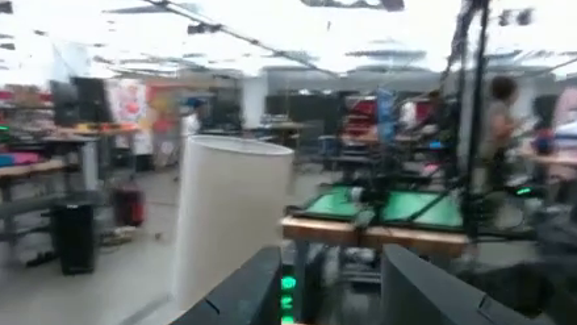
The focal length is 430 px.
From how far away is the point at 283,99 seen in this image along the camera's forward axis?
6019 millimetres

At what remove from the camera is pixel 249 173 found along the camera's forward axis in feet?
1.85

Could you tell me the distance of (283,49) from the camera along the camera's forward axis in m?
5.89

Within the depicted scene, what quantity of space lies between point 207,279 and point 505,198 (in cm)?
160.2

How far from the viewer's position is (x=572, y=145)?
3.56m

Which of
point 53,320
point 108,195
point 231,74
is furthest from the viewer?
point 231,74

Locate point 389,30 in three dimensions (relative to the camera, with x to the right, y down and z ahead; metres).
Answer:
(1.321, -1.705, 5.646)

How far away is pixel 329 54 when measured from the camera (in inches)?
228.79

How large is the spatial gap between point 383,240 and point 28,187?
349.2 cm

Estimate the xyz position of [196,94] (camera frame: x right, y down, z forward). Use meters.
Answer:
(-1.298, -0.957, 6.122)

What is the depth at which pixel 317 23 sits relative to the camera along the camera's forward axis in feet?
18.95

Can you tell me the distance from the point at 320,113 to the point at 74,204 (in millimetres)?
3446

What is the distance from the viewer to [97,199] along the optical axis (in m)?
3.60

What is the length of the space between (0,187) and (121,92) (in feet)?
8.37

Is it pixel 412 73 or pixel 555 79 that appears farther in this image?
pixel 412 73

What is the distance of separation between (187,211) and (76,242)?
10.923 ft

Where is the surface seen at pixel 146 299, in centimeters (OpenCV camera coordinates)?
(-103.4, 99.6, 304.5)

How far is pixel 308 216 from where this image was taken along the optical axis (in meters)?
2.00

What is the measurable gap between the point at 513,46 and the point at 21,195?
17.938 feet

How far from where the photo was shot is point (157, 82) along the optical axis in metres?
6.10

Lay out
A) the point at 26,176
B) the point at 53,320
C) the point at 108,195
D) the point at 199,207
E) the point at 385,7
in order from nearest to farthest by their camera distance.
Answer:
1. the point at 199,207
2. the point at 53,320
3. the point at 26,176
4. the point at 108,195
5. the point at 385,7

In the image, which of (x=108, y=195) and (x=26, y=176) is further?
(x=108, y=195)

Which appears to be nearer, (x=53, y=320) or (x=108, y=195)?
(x=53, y=320)
